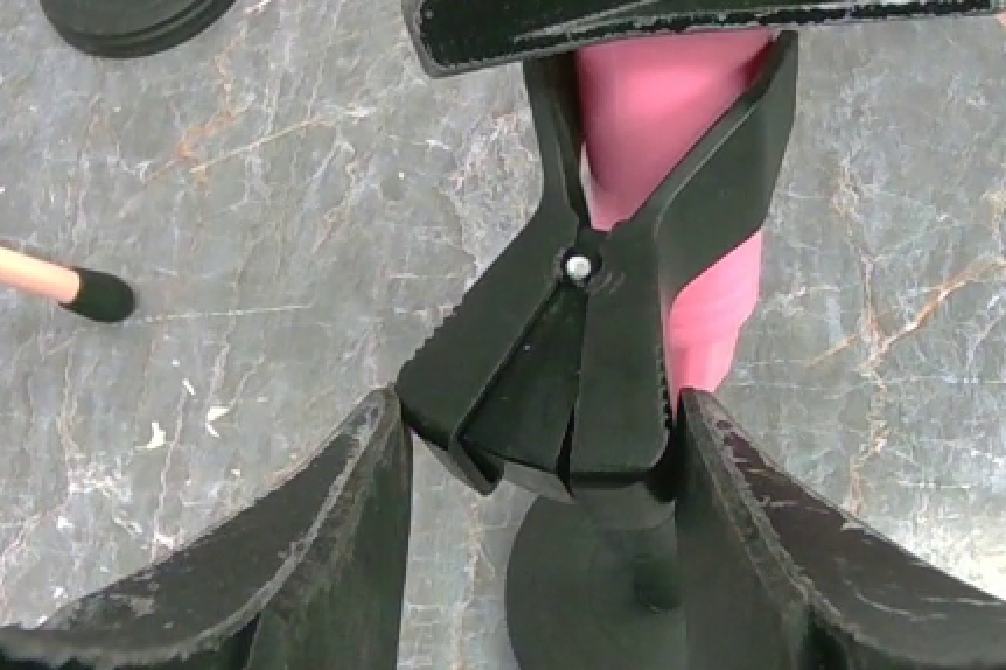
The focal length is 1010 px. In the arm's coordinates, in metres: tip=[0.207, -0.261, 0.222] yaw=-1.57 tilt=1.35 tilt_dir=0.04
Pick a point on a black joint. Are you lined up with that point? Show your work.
Black joint: pixel (108, 299)
Where the gripper would land if it went straight down: (546, 411)
Error right in the image: about -0.215 m
Error up in the image: about 0.128 m
Image right, in the arm's axes = (cos(yaw), sin(yaw)) = (cos(-1.57), sin(-1.57)) = (0.001, -1.000)
Image up, in the arm's axes = (-sin(yaw), cos(yaw)) = (1.000, 0.001)
Move = error right * image right + error up * image up = -0.215 * (0.001, -1.000) + 0.128 * (1.000, 0.001) = (0.128, 0.215) m
Target = tip + move = (0.207, -0.261) + (0.128, 0.215) = (0.335, -0.046) m
Length of the move = sqrt(0.128^2 + 0.215^2) = 0.250 m
Lined up (within 0.02 m)? 0.250 >= 0.02, so no
